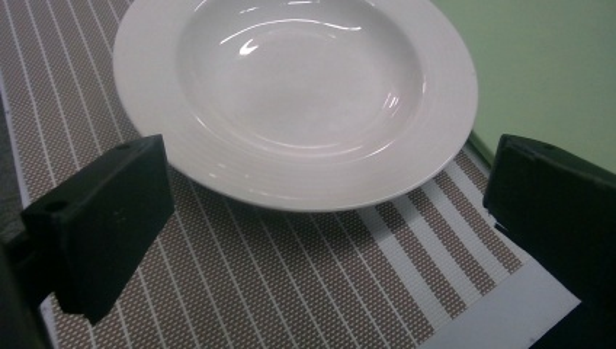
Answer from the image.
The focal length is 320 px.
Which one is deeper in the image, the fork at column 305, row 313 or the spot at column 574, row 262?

I can't tell, because I don't see any fork.

What distance separates the spot at column 86, row 86 from the spot at column 349, row 195, in cm? A rough figure will do.

roughly 18 centimetres

Point to the striped placemat, then give the depth in cm.

column 276, row 284, 16 centimetres

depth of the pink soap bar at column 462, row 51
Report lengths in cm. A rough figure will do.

This photo doesn't show any pink soap bar.

Find the white deep plate and give the pixel.

column 298, row 95

